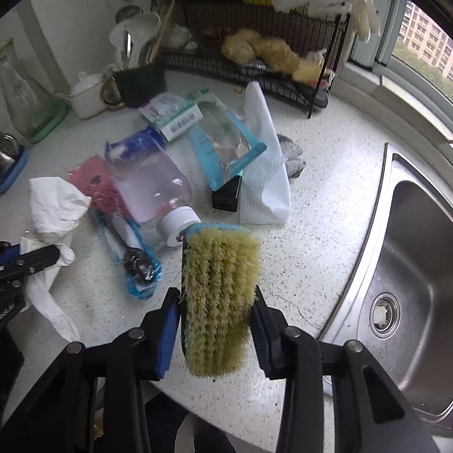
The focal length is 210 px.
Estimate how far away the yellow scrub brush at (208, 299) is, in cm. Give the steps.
Real size: about 3.5 cm
Opposite edges: (182, 299), (253, 301)
Size in pixels = sqrt((253 - 182)^2 + (301 - 299)^2) = 71 px
Distance = focal length * real size / size in pixels = 210 * 3.5 / 71 = 10.4 cm
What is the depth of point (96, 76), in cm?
32.3
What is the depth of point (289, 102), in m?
0.329
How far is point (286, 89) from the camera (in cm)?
32.6
